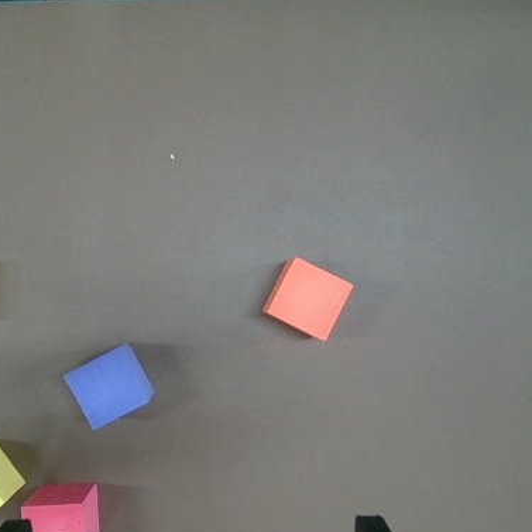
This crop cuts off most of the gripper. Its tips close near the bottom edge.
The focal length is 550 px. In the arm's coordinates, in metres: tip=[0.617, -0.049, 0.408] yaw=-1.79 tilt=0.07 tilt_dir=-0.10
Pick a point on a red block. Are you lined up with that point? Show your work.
Red block: pixel (61, 525)
Going straight down, the gripper lands at: (220, 367)
Error right in the picture ≈ -0.155 m
Error up in the picture ≈ -0.145 m
Picture right, in the arm's axes = (cos(yaw), sin(yaw)) = (cos(-1.79), sin(-1.79)) = (-0.217, -0.976)
Picture up, in the arm's axes = (-sin(yaw), cos(yaw)) = (0.976, -0.217)
Move = error right × picture right + error up × picture up = -0.155 × (-0.217, -0.976) + (-0.145) × (0.976, -0.217) = (-0.108, 0.183) m
New position = tip + move = (0.617, -0.049) + (-0.108, 0.183) = (0.509, 0.134) m
Length of the move = √((-0.108)² + 0.183²) = 0.212 m
Lined up (within 0.02 m)? 0.212 ≥ 0.02, so no
